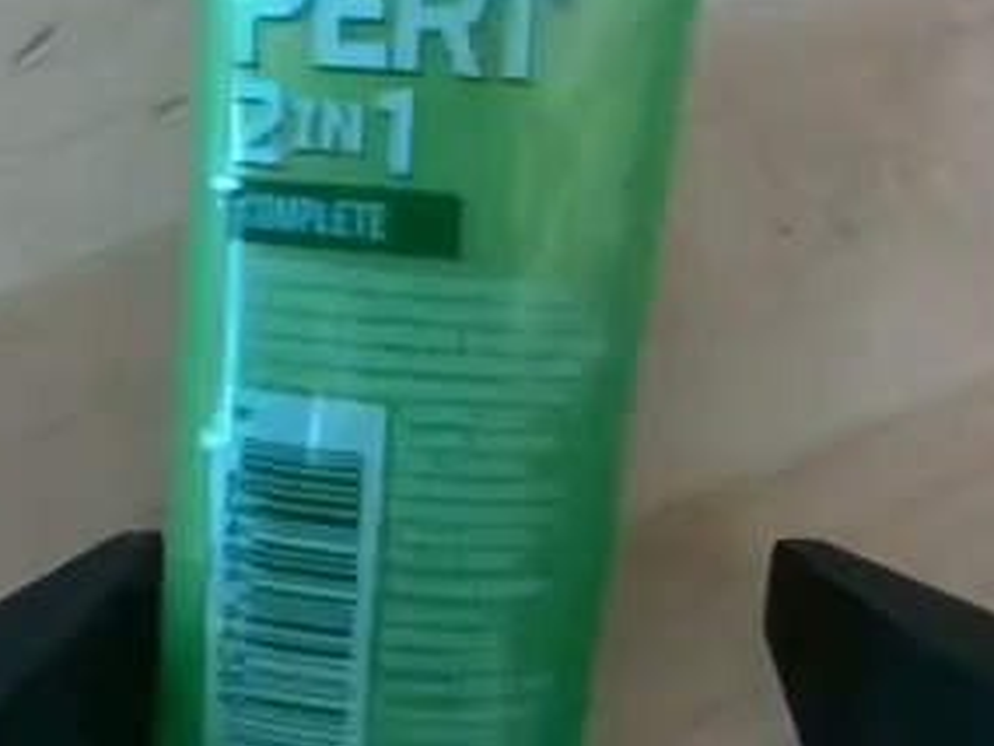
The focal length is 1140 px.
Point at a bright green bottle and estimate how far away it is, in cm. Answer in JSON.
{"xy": [428, 337], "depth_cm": 7.8}
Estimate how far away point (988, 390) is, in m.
0.11
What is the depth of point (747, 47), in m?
0.10
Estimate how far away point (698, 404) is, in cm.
10.9
